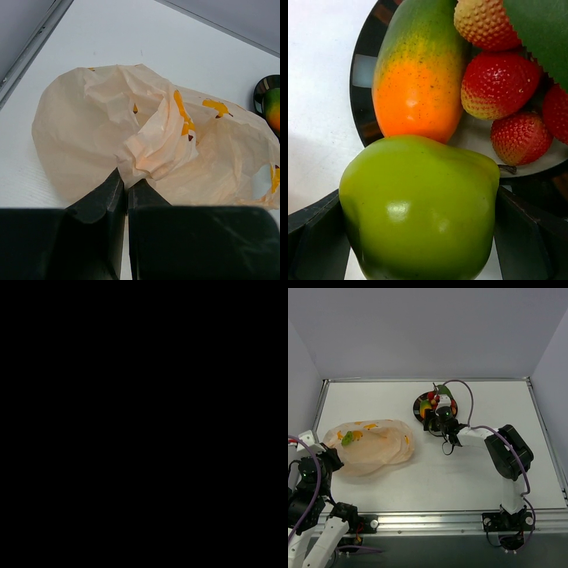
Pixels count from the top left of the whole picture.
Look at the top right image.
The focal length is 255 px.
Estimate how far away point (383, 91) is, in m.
0.144
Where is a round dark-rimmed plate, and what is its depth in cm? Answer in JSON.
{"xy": [362, 97], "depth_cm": 18.9}
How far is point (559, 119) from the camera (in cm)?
12.6
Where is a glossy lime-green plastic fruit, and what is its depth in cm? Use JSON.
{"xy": [419, 219], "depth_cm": 9.2}
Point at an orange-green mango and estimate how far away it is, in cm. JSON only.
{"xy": [416, 84], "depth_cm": 13.5}
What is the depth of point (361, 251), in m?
0.102
